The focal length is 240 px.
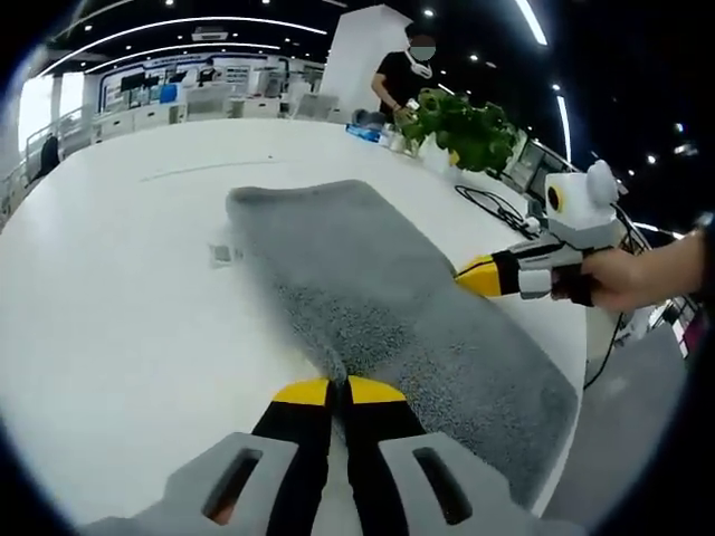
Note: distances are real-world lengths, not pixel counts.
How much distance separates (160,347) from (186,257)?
84mm

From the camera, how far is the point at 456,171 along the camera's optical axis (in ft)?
2.074

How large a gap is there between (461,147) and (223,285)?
0.643 meters

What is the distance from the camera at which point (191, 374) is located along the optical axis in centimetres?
10.2

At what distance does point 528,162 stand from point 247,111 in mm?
6719

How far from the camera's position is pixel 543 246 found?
18.1 centimetres

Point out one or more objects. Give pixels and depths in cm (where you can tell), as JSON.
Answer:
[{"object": "potted plant", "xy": [464, 128], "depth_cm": 50.6}, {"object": "white table", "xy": [123, 290]}, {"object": "towel", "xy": [380, 290], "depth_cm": 16.5}, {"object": "black cable", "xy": [498, 207]}, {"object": "person", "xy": [404, 73], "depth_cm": 109.1}]

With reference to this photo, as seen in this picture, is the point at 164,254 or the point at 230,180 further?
the point at 230,180

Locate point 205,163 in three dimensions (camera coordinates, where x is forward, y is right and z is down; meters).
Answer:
(0.312, -0.238, -0.179)

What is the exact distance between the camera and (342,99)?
8.834ft

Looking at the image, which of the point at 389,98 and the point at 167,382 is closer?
the point at 167,382

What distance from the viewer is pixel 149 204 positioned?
199 mm

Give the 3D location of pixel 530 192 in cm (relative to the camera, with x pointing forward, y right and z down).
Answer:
(478.3, 500.2, -214.2)

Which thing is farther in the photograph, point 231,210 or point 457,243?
point 457,243

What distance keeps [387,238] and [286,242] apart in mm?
92

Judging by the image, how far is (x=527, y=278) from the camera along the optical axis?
6.14 inches

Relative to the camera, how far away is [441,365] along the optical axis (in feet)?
0.425

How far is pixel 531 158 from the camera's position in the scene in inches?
175.22
